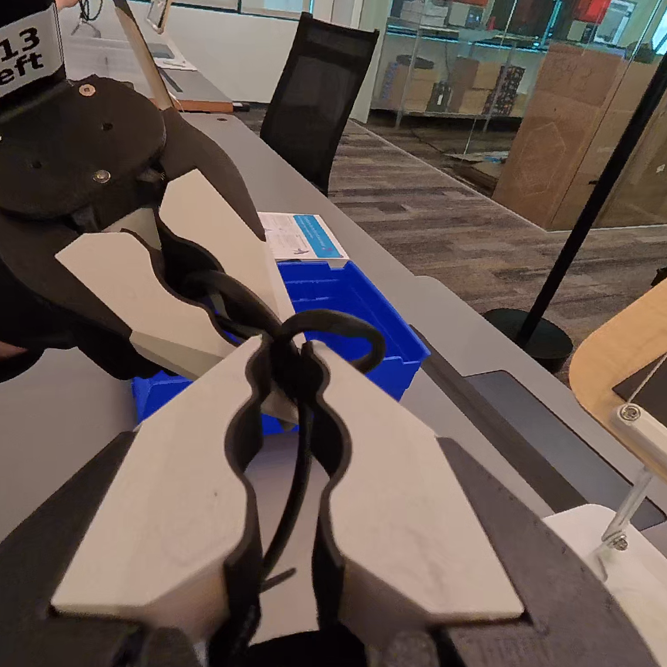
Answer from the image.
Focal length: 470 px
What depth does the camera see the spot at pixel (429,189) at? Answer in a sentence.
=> Relative to the camera, the spot at pixel (429,189) sits at a depth of 3.78 m.
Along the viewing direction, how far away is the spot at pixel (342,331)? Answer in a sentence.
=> Judging by eye, the spot at pixel (342,331) is 0.13 m from the camera.
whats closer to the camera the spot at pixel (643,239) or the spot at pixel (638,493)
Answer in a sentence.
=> Comparing how far the spot at pixel (643,239) and the spot at pixel (638,493) are from the camera, the nearer is the spot at pixel (638,493).
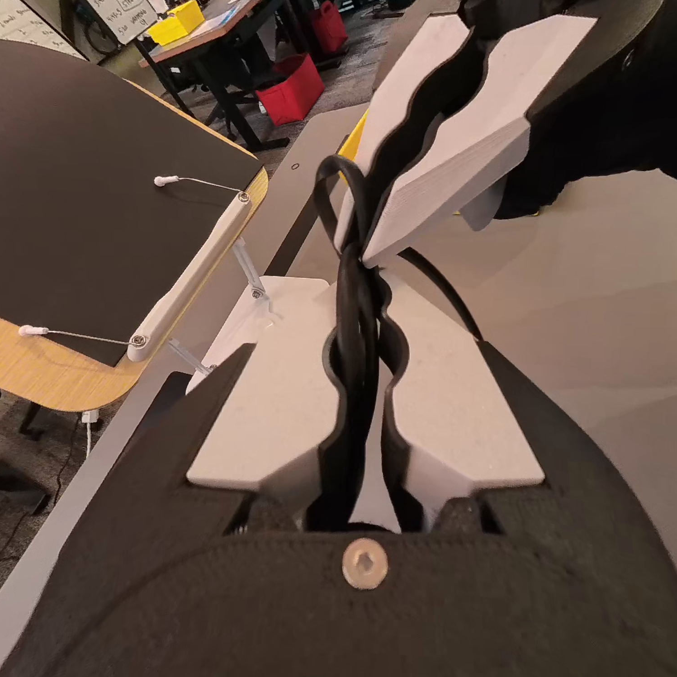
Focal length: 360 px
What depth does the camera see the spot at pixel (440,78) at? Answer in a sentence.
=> Relative to the camera, the spot at pixel (440,78) sits at a depth of 0.12 m.
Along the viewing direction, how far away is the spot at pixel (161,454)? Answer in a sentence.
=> Judging by eye, the spot at pixel (161,454) is 0.07 m from the camera.
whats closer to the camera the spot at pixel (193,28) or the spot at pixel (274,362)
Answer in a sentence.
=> Comparing how far the spot at pixel (193,28) and the spot at pixel (274,362) are from the camera, the nearer is the spot at pixel (274,362).
